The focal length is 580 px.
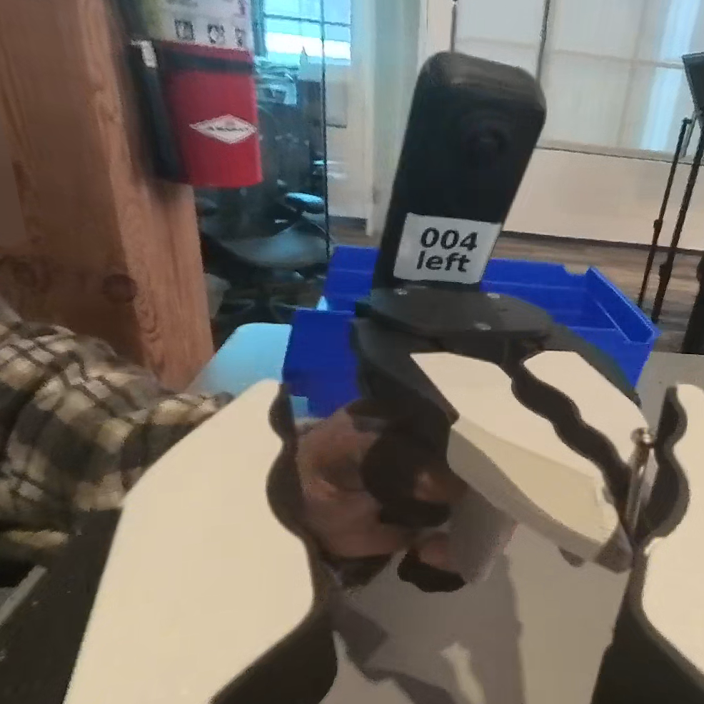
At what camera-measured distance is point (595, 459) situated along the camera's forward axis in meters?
0.14

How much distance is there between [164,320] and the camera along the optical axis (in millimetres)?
784

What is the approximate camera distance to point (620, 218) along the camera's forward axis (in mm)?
4765

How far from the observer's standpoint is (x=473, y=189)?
0.22 metres

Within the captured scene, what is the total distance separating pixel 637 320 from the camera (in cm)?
46.2

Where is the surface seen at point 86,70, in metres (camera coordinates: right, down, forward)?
(-0.233, -0.257, 0.654)

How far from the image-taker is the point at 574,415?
0.16 metres

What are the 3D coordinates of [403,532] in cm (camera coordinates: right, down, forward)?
(2.2, 7.3, 22.2)

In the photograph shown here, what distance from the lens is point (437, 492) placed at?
0.573 feet

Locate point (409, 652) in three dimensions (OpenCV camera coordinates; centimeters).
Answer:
(3.1, 15.3, 27.5)

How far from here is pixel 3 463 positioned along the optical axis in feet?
1.24

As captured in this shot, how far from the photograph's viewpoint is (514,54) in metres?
4.55
